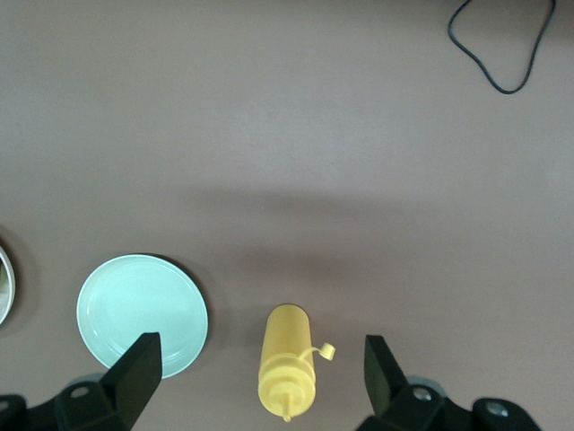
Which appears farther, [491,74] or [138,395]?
[491,74]

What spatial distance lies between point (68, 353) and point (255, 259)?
343 millimetres

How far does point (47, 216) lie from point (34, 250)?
0.059 m

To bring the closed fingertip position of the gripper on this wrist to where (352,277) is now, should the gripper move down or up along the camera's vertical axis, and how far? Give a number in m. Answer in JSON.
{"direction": "down", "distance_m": 0.030}

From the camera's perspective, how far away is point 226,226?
0.513 metres

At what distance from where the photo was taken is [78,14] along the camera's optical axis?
47.6 cm

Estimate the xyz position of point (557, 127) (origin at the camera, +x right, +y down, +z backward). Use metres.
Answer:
(0.372, -0.125, -0.477)

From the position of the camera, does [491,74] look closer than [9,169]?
Yes

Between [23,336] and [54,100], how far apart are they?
374mm

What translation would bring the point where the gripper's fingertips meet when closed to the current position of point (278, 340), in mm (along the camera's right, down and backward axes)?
(-2, 91, -260)

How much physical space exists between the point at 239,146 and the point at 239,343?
0.987ft

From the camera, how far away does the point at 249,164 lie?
1.636 ft

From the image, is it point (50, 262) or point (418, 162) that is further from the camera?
point (50, 262)

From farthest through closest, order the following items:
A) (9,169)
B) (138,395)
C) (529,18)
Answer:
(9,169)
(529,18)
(138,395)

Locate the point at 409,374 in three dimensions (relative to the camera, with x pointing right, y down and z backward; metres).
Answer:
(0.187, 0.246, -0.537)

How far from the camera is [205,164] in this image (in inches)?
19.72

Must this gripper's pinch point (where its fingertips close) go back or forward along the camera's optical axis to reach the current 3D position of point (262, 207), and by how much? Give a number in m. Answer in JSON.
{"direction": "forward", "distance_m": 0.344}

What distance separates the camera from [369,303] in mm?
523

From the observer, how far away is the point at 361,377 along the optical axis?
21.32 inches

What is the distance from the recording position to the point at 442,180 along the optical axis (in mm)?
493

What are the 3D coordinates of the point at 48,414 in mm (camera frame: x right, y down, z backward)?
(-70, 57, -100)

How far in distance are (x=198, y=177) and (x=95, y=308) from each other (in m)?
0.256

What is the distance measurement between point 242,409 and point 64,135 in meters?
0.502

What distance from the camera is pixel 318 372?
0.543 metres

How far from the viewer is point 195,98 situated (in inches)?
19.19

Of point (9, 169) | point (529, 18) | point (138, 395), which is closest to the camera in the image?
point (138, 395)

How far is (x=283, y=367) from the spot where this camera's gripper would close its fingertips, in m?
0.227
